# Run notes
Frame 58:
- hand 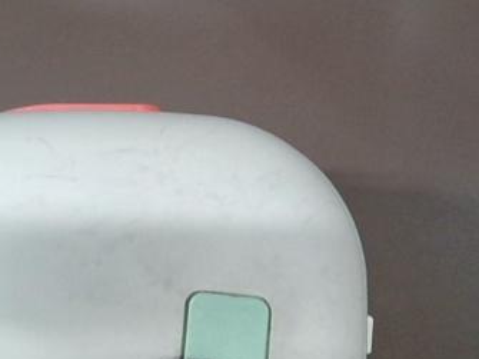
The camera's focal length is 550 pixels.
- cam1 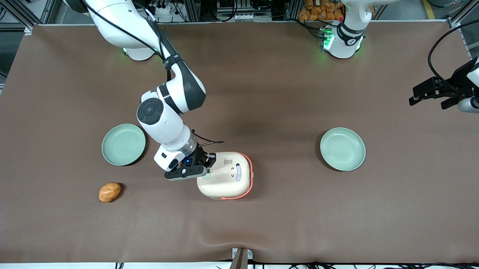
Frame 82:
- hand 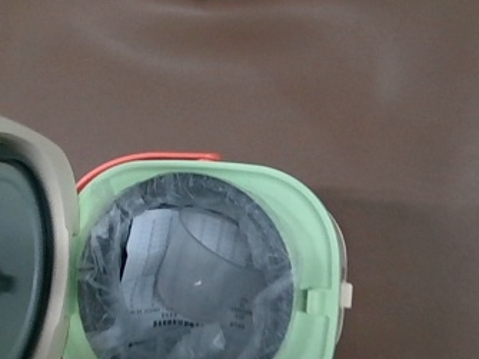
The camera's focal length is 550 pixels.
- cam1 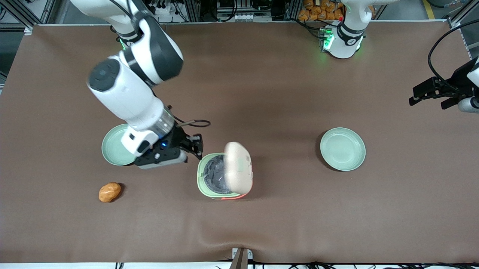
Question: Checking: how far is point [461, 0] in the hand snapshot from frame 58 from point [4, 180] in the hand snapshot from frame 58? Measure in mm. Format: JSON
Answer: {"value_mm": 285}

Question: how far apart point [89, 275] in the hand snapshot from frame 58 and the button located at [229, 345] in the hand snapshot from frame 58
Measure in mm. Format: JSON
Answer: {"value_mm": 49}

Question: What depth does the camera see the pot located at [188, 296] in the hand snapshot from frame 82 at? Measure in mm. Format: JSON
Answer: {"value_mm": 257}

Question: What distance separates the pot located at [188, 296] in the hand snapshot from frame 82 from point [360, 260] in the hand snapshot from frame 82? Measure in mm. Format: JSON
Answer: {"value_mm": 256}

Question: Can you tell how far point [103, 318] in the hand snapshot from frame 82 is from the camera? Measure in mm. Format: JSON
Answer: {"value_mm": 256}

